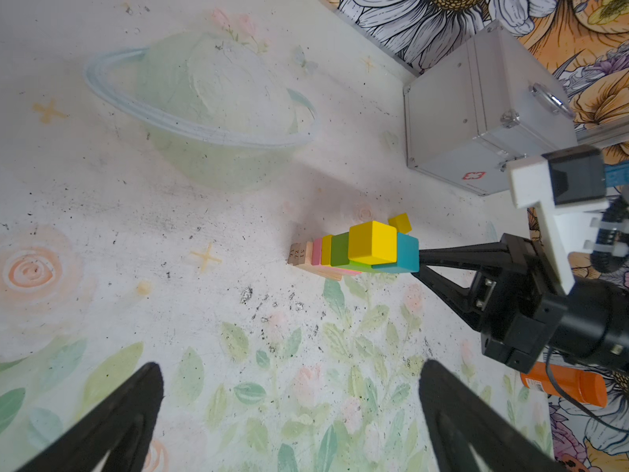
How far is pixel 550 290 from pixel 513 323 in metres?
0.033

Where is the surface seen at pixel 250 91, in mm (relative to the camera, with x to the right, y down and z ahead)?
(-85, -177, 335)

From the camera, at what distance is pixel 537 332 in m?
0.200

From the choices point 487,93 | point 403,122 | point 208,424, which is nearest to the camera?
point 208,424

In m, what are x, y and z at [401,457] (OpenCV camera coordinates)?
(0.117, 0.285, 0.386)

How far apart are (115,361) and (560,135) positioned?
66.3 cm

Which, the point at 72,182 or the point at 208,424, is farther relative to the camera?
the point at 208,424

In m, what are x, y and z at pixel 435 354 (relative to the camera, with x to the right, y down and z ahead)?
(0.196, 0.180, 0.459)

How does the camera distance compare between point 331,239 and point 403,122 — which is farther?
point 403,122

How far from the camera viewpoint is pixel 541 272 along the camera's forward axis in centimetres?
22.4

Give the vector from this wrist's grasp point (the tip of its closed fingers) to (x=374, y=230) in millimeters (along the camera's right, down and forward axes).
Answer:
(59, -53, 137)

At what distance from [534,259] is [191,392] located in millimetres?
321

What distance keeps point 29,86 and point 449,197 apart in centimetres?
62.8

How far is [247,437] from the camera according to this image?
0.275 meters

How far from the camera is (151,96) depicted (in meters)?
0.267

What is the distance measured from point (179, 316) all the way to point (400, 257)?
217 mm

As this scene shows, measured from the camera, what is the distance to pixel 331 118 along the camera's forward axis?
1.342 ft

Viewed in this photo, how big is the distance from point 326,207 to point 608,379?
0.735 m

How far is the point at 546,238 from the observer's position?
0.206 meters

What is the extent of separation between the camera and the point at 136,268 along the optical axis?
0.238 m

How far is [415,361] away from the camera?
0.430m

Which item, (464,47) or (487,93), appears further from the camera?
(464,47)

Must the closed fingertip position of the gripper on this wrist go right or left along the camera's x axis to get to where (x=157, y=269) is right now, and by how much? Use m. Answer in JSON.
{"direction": "left", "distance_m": 0.146}

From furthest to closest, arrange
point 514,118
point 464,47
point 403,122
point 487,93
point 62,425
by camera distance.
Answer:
point 403,122 > point 464,47 > point 487,93 > point 514,118 > point 62,425

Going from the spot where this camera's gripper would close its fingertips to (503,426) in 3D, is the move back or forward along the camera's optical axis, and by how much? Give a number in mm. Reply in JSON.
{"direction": "back", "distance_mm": 25}

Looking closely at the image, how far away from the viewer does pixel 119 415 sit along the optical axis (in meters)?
0.070

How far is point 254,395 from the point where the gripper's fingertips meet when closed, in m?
0.227
